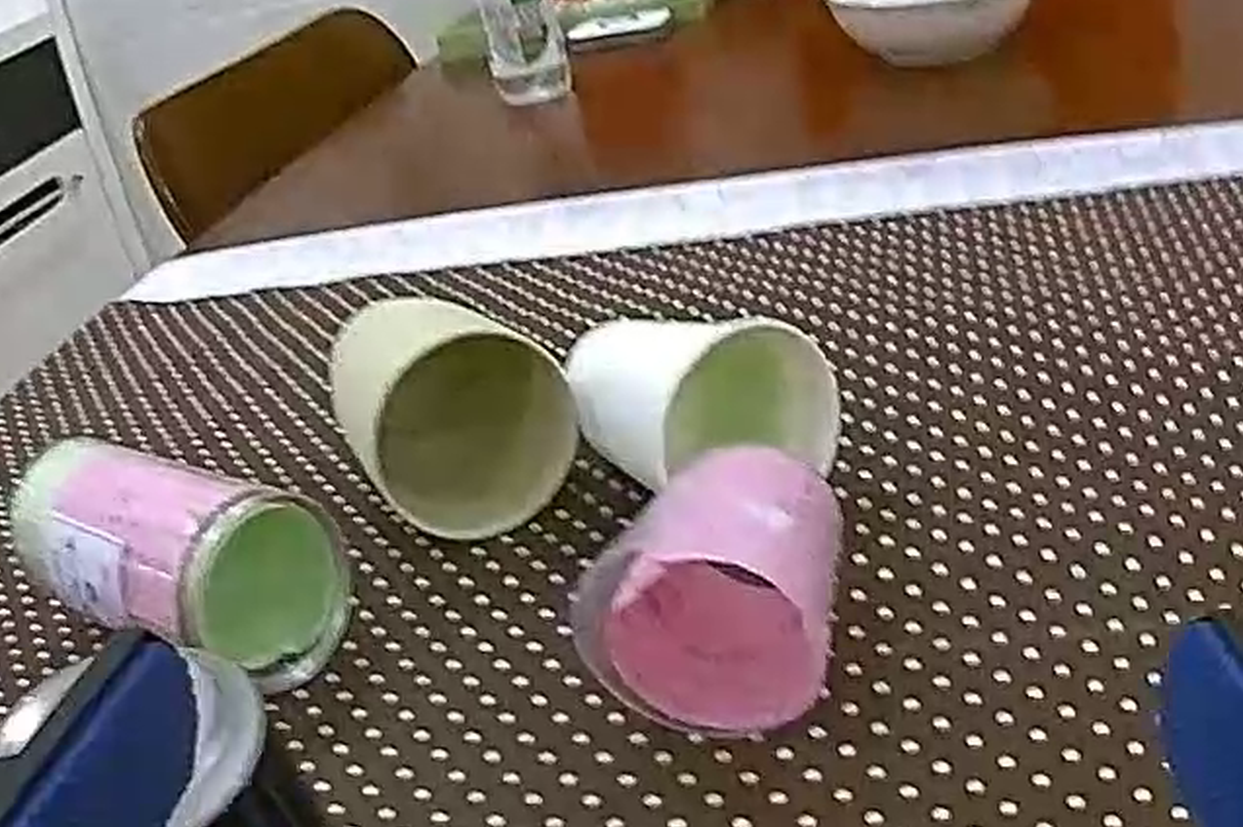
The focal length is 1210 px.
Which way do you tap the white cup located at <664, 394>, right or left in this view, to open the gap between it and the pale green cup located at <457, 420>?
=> right
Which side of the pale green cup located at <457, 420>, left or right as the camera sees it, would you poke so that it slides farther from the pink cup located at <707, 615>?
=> right
